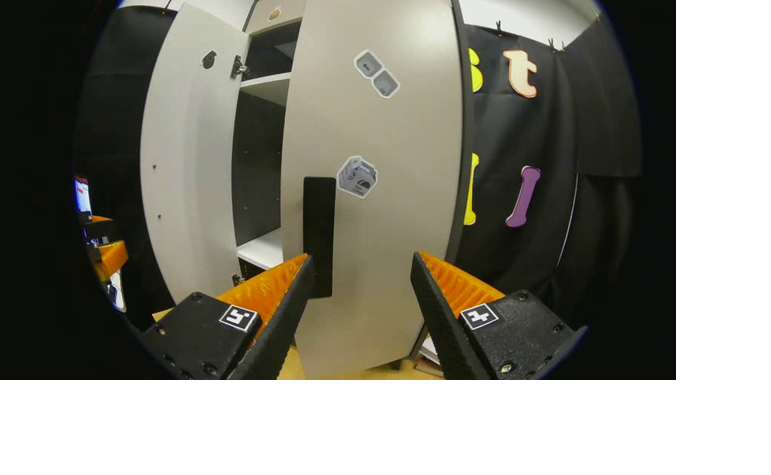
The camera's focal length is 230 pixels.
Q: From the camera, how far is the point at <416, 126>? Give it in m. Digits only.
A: 0.288
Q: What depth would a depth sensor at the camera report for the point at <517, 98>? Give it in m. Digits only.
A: 0.658
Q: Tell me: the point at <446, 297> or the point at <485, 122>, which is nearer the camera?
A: point at <446, 297>
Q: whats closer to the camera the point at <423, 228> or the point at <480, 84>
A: point at <423, 228>
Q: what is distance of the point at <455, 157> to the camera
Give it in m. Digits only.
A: 0.294
